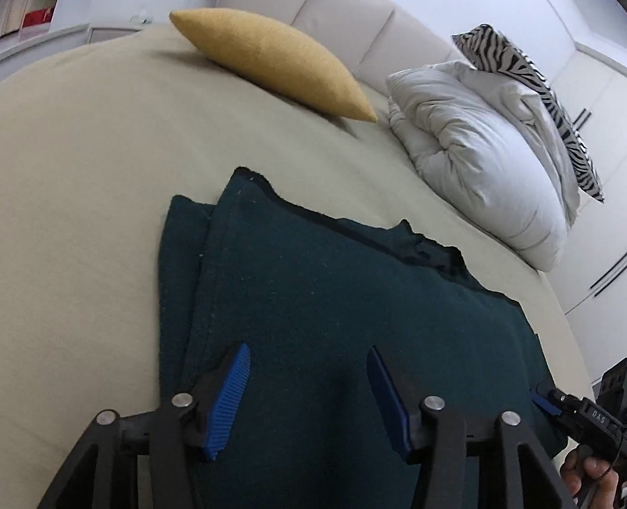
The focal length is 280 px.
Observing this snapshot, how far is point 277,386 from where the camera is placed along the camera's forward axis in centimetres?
11.3

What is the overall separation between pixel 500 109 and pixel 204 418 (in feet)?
2.289

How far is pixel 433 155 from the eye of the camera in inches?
21.14

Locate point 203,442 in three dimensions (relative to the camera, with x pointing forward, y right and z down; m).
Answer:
(0.058, -0.030, 0.051)

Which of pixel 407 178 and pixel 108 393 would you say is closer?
pixel 108 393

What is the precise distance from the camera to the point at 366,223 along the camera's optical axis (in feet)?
0.875

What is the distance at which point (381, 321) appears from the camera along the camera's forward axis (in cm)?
16.8

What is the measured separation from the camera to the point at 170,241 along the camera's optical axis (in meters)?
0.131

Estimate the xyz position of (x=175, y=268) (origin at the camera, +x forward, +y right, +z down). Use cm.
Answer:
(12.3, -6.8, 0.6)

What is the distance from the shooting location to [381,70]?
1339 millimetres

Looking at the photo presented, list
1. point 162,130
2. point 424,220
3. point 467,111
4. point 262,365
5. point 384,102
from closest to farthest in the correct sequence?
point 262,365 < point 162,130 < point 424,220 < point 467,111 < point 384,102

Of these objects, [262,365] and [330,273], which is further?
[330,273]

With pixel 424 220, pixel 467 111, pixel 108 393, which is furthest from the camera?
pixel 467 111

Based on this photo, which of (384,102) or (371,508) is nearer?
(371,508)

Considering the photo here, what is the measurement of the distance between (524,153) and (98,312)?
671mm

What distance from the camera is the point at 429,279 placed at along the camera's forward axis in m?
0.240

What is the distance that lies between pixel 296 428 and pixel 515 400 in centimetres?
23.9

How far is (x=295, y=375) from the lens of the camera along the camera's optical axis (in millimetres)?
120

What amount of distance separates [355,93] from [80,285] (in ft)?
1.622

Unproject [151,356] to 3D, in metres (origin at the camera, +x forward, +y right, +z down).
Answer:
(0.100, -0.071, 0.043)

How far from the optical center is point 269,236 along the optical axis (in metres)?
0.163

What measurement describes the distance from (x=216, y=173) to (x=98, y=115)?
14.7 centimetres

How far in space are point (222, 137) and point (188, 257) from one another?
162mm
